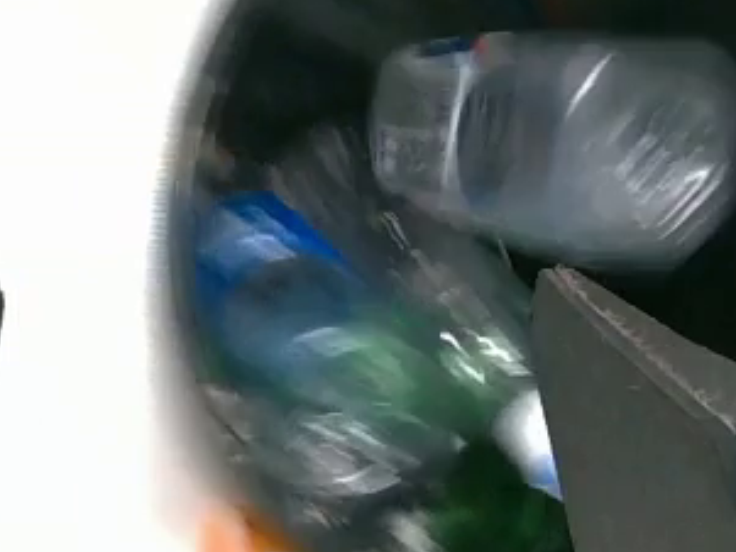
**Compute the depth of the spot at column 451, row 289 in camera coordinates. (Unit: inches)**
Maybe 16.8 in.

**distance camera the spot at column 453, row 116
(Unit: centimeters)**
Looks like 39.4 cm.

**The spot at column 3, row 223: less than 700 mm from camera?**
yes

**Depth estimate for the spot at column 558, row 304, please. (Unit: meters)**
0.138 m from the camera.

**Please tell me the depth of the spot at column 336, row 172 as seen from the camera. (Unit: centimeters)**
It's 42.4 cm away.

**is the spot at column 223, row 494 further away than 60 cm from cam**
no

